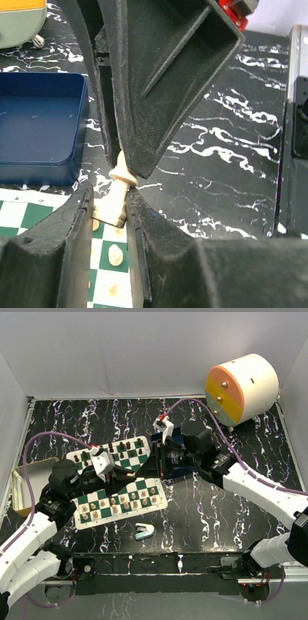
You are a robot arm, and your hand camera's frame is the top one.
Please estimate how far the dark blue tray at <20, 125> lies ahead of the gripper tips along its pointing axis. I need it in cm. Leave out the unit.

26.3

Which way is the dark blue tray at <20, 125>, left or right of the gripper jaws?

left

